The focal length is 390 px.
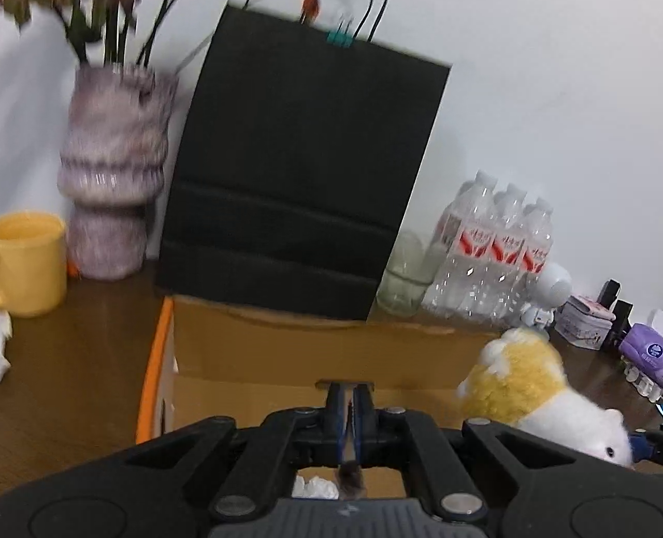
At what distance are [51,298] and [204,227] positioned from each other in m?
0.18

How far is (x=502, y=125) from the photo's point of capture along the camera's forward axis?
0.52 meters

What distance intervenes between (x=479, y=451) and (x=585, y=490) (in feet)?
0.10

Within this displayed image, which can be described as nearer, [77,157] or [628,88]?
[77,157]

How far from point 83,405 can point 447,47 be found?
58.0 centimetres

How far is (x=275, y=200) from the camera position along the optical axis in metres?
0.40

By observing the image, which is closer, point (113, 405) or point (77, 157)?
point (113, 405)

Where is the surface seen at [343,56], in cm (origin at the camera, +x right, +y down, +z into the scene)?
(1.0, -22.2, 35.9)

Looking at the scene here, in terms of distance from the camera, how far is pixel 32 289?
0.28 m

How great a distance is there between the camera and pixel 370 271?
0.44 metres

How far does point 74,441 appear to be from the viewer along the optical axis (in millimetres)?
198

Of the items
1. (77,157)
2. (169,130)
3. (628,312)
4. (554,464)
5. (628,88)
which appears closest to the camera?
(554,464)

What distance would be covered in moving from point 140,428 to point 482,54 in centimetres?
58.4

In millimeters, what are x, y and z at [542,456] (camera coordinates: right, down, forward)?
(47, 42, 70)

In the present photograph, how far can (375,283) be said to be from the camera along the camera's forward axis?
17.62 inches

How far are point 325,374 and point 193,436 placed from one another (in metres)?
0.26

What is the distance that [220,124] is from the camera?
1.178ft

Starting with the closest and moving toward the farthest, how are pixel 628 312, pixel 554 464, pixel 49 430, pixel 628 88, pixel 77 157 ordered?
pixel 554 464 < pixel 49 430 < pixel 77 157 < pixel 628 88 < pixel 628 312

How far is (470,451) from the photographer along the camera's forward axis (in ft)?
0.27

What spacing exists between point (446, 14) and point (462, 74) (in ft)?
0.31

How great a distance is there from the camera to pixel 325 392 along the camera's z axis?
32.8cm

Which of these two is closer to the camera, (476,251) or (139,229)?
(139,229)

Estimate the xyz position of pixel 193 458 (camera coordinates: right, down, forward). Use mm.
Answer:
(-30, 39, 71)
